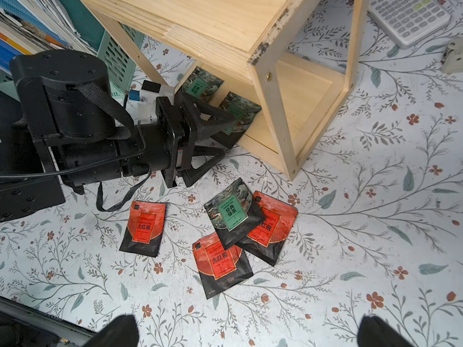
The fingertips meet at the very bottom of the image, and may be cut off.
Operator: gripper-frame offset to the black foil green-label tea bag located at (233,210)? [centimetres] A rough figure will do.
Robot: left: 3 cm, down: 11 cm and forward: 28 cm
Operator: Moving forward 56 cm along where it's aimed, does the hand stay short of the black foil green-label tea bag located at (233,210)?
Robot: no
